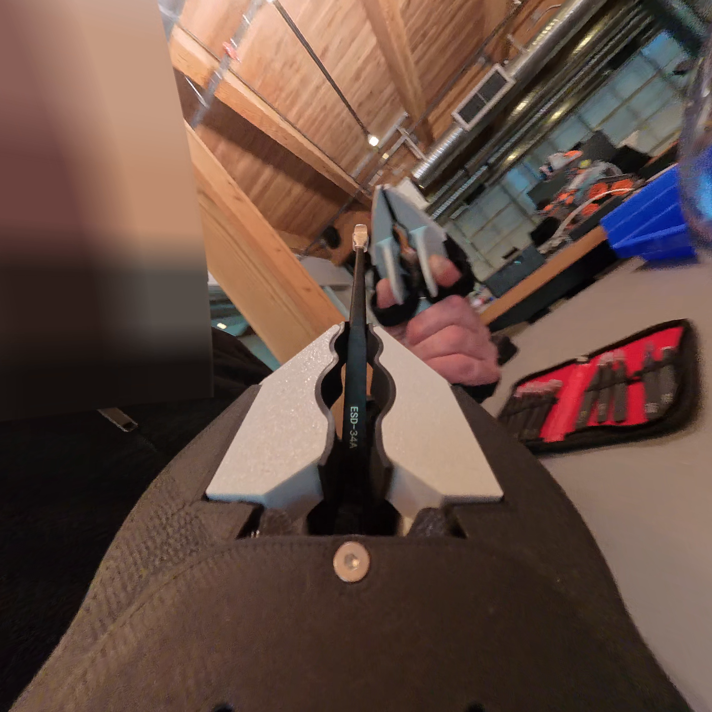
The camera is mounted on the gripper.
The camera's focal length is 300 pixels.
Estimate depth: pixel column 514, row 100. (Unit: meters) About 4.672 meters
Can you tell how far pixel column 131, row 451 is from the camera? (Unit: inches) About 7.7 inches
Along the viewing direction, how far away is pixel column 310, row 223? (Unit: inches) About 194.3 inches
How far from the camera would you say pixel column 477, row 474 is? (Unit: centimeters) About 6.8 centimeters
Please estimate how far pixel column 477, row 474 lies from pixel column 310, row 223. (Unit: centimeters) About 540.9 centimeters
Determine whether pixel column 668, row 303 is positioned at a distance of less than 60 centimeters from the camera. Yes
